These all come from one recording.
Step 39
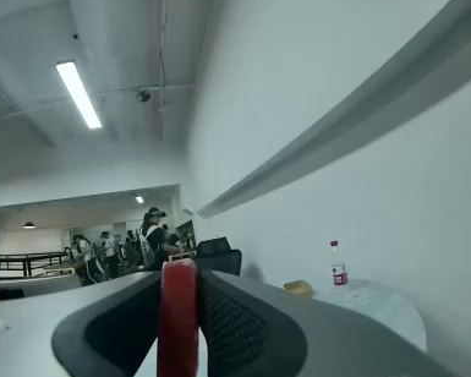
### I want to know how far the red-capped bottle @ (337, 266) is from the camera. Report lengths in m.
0.79 metres

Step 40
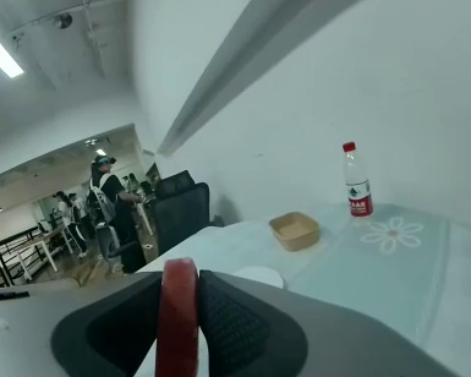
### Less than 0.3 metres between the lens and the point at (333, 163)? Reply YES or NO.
NO

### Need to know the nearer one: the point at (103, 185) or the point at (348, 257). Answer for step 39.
The point at (348, 257)

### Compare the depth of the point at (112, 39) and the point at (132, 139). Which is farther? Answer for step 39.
The point at (132, 139)

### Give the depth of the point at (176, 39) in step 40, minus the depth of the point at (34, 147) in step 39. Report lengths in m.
-1.62 metres

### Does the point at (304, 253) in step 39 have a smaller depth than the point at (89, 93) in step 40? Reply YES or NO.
YES

